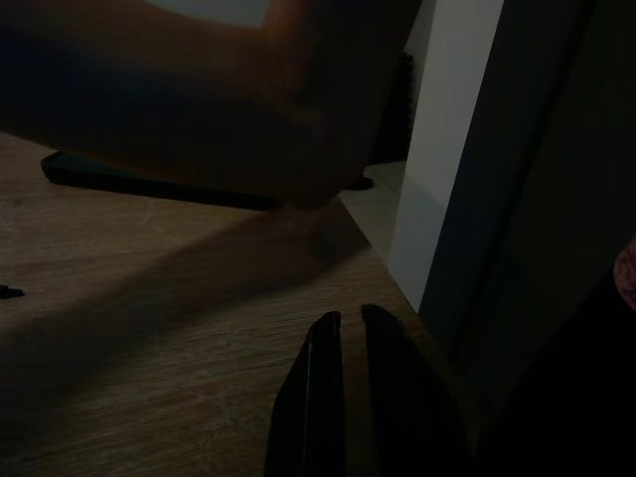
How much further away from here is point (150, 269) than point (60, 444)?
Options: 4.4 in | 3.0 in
3.0 in
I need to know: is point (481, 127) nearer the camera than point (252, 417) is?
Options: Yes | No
No
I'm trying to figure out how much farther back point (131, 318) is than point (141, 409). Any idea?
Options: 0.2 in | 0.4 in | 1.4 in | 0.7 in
1.4 in
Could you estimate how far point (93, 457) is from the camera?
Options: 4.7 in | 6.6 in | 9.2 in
4.7 in
